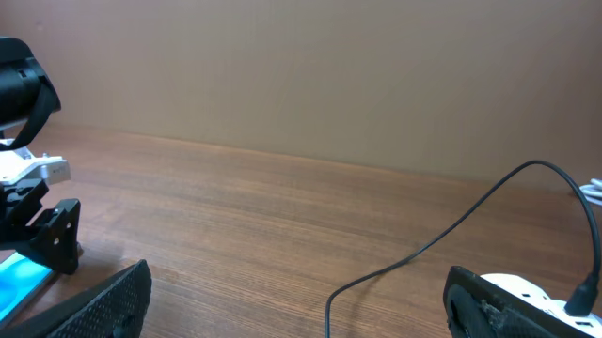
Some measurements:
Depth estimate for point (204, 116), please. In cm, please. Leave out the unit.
69.2

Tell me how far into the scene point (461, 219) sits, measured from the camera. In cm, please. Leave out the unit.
45.0

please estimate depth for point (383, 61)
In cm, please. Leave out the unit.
53.6

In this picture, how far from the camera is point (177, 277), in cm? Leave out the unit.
33.8

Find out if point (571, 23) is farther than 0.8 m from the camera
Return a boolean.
False

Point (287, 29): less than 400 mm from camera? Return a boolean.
False

